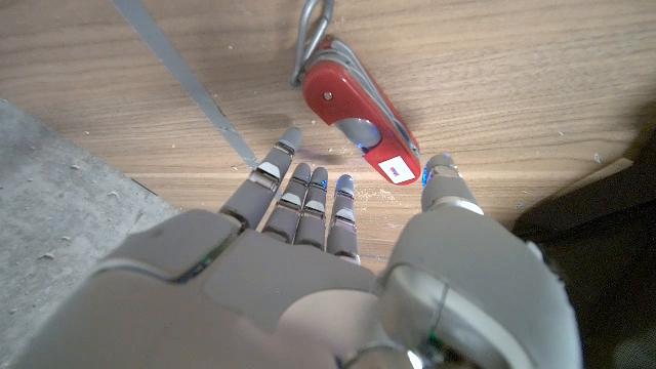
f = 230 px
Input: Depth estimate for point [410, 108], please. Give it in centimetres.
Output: 15.8 cm
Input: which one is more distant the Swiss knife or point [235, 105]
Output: Point [235, 105]
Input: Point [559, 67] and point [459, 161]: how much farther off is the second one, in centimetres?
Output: 7.1 cm
